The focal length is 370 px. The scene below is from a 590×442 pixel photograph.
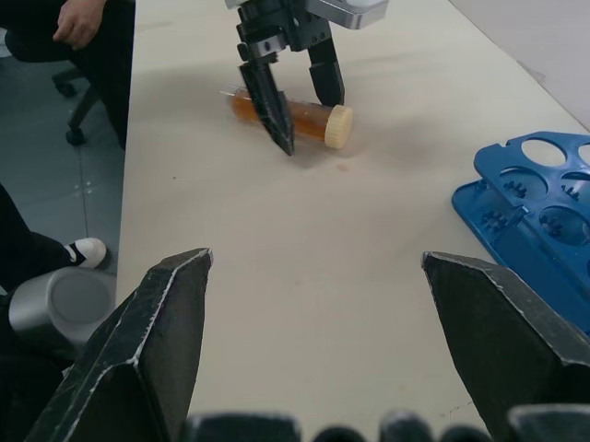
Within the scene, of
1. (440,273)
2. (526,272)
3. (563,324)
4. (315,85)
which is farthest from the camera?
(315,85)

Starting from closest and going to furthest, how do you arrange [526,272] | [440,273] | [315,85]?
[440,273] < [526,272] < [315,85]

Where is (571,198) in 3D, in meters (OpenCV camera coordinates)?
(0.168, -0.013, 0.215)

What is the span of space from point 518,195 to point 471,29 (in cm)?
30.2

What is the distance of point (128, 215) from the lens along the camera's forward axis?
0.861 feet

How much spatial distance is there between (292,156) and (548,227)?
0.598 feet

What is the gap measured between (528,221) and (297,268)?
141 mm

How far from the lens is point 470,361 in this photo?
8.0 cm

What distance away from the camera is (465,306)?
8.1cm

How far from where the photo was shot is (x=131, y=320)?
0.062 m

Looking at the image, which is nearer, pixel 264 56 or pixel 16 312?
pixel 264 56

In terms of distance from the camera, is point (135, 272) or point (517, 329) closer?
point (517, 329)

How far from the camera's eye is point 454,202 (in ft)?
0.878

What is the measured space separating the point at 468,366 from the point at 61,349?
41.4cm

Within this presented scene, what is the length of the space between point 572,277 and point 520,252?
0.035 meters

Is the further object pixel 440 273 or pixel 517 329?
pixel 440 273

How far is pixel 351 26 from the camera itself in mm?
222

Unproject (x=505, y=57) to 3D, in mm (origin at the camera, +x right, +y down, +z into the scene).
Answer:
(233, -177, 390)

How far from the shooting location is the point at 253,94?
260mm

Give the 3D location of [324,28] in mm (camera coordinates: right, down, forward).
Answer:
(24, -140, 261)

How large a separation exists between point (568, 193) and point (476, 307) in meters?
0.196

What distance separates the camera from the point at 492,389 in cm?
7.2

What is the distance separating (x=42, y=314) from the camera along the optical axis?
1.164 feet
